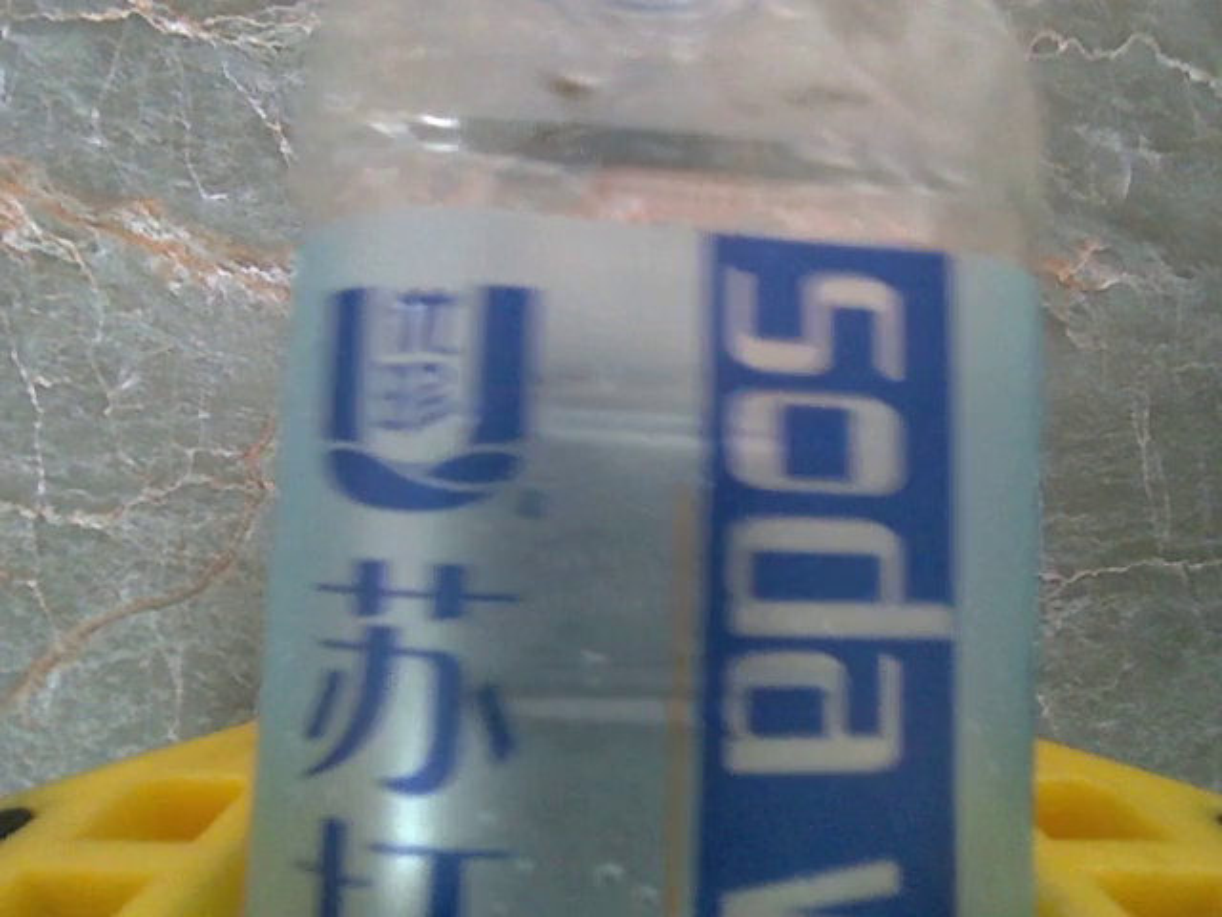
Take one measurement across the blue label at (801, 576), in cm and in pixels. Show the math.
Real size ~ 1.5 cm
Edges: (709, 576), (953, 576)
Size in the image = 953 - 709 = 244 px
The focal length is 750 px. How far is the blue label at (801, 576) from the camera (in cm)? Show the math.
Distance from the camera = focal length * real size / size in the image = 750 * 1.5 / 244 = 4.6 cm
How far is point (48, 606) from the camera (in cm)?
9.0
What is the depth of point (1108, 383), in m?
0.111
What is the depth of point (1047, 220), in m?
0.112
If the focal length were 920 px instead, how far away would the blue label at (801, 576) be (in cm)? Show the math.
Distance from the camera = focal length * real size / size in the image = 920 * 1.5 / 244 = 5.7 cm
